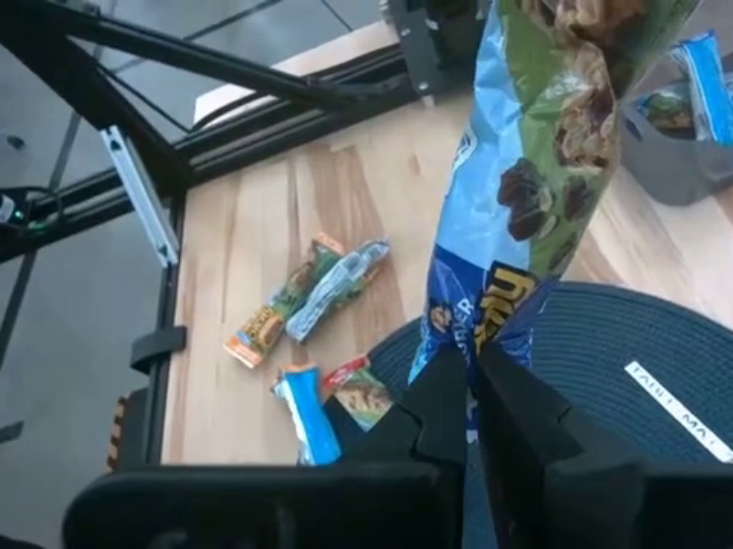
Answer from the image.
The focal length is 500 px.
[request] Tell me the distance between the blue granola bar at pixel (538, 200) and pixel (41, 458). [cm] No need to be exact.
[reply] 195 centimeters
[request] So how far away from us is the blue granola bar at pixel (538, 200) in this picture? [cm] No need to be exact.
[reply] 9 centimeters
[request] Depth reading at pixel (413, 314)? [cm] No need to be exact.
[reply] 41 centimeters
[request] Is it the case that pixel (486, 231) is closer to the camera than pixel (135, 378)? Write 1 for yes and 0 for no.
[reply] 1
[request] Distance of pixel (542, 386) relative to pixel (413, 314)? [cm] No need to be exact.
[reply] 33 centimeters
